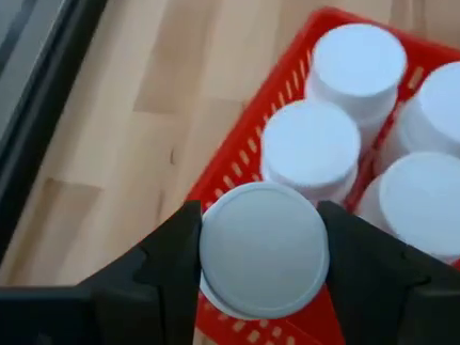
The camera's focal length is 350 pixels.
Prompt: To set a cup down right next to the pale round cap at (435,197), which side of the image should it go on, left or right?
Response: Right

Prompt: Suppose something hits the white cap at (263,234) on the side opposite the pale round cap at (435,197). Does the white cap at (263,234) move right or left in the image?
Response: Right

